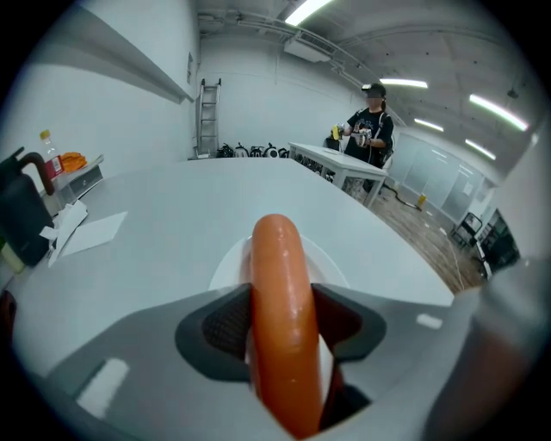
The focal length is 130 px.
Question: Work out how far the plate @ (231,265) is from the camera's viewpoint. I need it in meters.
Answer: Its depth is about 0.118 m.

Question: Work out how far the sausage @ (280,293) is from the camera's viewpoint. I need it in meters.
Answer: Its depth is about 0.092 m.

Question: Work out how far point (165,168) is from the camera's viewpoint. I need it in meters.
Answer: Its depth is about 0.339 m.

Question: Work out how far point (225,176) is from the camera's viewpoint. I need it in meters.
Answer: Its depth is about 0.315 m.

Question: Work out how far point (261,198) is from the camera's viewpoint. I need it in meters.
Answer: Its depth is about 0.246 m.

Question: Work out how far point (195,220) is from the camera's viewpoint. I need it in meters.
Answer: Its depth is about 0.174 m.

